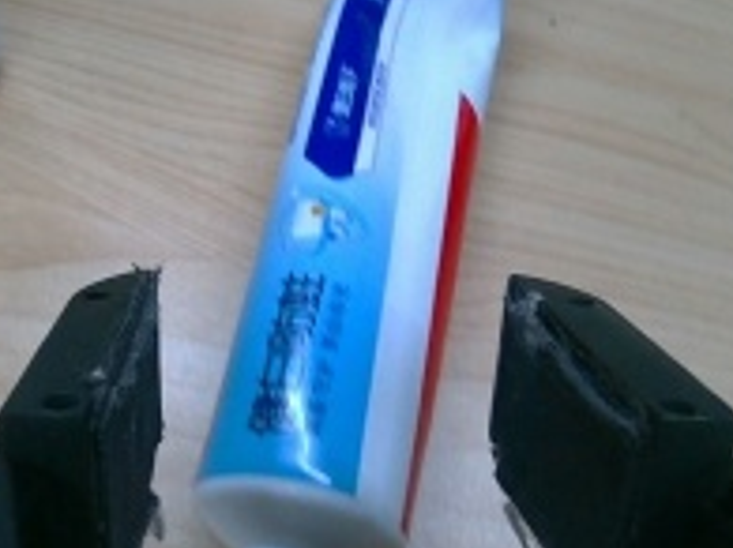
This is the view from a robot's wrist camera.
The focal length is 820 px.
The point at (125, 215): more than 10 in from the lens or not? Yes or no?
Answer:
no
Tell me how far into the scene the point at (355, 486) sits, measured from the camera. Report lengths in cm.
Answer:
Close to 12.7 cm.
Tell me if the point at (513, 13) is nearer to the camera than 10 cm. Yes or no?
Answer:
no
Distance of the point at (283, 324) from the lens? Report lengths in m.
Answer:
Around 0.141 m.
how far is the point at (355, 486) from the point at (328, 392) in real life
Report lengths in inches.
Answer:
My estimate is 0.6 in.
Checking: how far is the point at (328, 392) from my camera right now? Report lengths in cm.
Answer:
Roughly 13.4 cm from the viewpoint.
